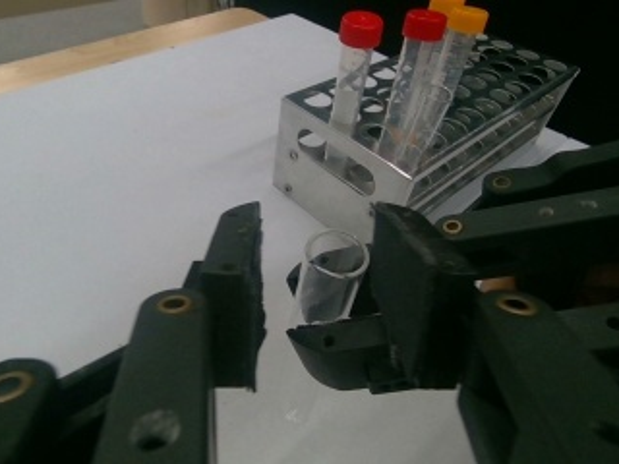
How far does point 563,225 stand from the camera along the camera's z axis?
4.40 inches

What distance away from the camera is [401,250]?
89 mm

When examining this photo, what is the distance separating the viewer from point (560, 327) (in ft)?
0.215

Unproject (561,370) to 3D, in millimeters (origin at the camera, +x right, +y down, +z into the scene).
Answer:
(33, 18, 57)

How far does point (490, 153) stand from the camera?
12.32 inches

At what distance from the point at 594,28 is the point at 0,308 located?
88.8cm

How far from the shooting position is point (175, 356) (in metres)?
0.060

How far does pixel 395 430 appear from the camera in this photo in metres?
0.206

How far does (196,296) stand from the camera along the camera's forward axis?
0.075m

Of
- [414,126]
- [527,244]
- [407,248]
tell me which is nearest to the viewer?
[407,248]

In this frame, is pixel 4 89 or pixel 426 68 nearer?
pixel 426 68

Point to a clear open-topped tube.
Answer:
[329, 279]

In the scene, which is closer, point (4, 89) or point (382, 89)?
point (382, 89)

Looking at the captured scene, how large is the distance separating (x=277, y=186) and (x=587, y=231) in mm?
224

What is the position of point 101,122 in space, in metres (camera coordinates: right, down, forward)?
(-0.177, -0.093, 0.342)

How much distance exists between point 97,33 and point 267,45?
1.870 metres

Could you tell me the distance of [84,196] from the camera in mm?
281

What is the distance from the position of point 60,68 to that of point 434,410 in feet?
1.559
